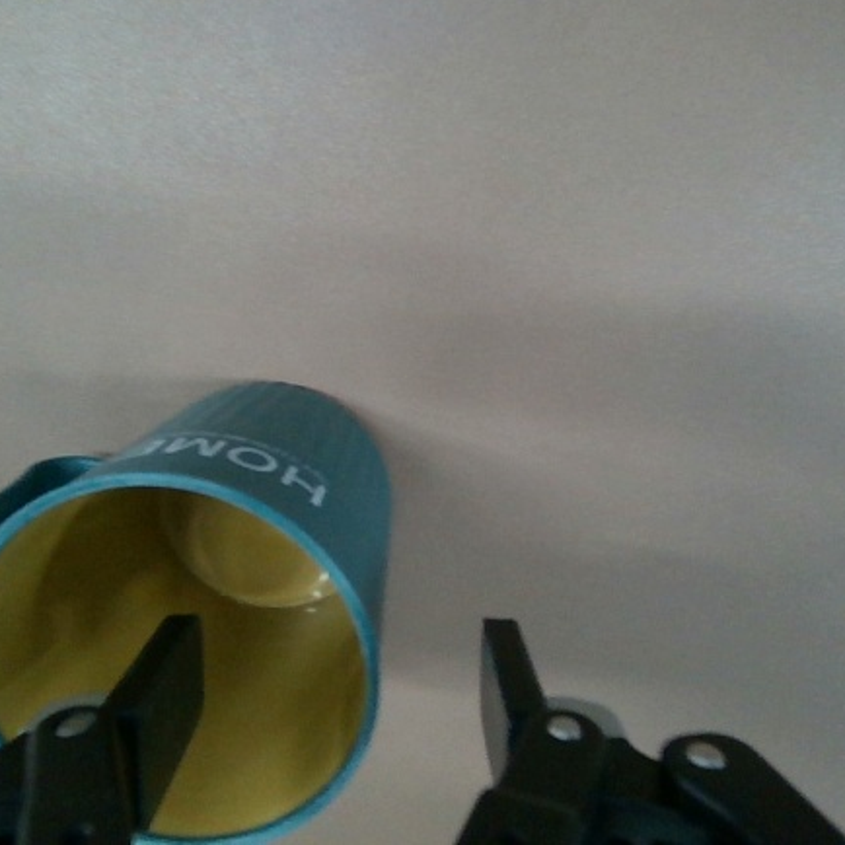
1. Is the cup @ [51, 577] on the left or right of the gripper as seen in the photo?
Left.
2. Depth of the cup @ [51, 577] from the viewer?
Roughly 17.0cm.
3. To get the cup @ [51, 577] straight ahead of the gripper, up or down in its camera view?
Up.
